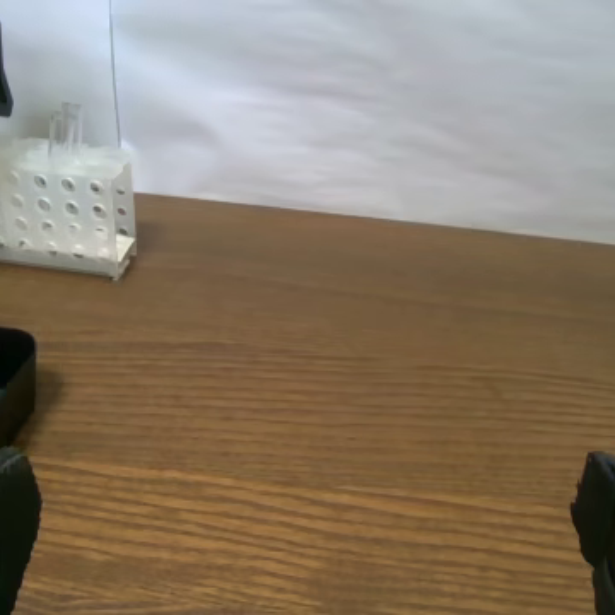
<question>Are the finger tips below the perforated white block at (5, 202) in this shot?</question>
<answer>Yes.</answer>
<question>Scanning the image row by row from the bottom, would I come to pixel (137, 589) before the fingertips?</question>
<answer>Yes.</answer>
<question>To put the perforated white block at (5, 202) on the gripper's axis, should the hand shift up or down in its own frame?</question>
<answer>Shift down.</answer>
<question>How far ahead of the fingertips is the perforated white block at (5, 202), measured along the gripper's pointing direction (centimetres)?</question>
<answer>Estimated 35.7 centimetres.</answer>
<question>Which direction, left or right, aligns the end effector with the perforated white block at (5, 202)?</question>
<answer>The perforated white block at (5, 202)? left.</answer>
